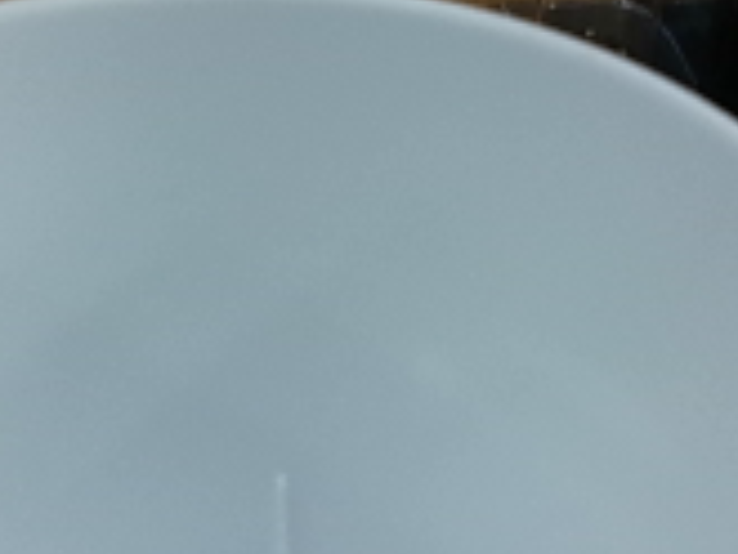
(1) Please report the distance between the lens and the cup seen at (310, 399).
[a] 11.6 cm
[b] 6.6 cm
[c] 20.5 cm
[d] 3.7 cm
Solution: [a]
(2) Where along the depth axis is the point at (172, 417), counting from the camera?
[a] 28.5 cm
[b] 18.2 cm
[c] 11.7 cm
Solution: [c]
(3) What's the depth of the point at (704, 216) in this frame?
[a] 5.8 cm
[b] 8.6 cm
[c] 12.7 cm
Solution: [b]
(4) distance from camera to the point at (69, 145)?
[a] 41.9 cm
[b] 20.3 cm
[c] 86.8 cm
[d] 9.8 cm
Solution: [d]
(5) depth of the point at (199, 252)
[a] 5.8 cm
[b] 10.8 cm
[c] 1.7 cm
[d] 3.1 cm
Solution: [b]
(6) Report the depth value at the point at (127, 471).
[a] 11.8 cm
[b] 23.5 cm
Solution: [a]
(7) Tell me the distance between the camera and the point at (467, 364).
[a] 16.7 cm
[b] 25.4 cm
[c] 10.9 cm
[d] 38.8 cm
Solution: [c]
